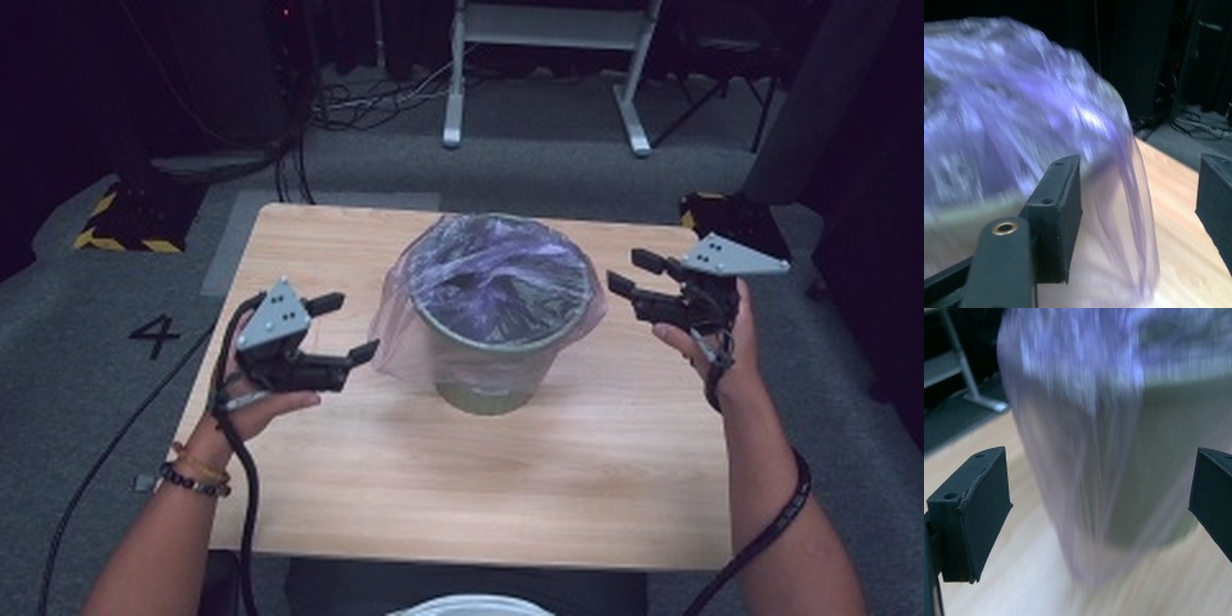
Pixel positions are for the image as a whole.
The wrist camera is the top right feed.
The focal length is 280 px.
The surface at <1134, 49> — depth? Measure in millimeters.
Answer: Roughly 1525 mm.
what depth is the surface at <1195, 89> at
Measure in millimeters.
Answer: 1998 mm, roughly.
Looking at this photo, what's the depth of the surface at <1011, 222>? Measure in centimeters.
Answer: I'd estimate 6.9 cm.
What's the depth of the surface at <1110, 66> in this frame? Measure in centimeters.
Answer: 165.5 cm or so.
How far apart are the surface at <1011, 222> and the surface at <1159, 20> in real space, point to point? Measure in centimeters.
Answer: approx 155.1 cm
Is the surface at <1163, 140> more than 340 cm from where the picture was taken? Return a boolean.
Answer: False
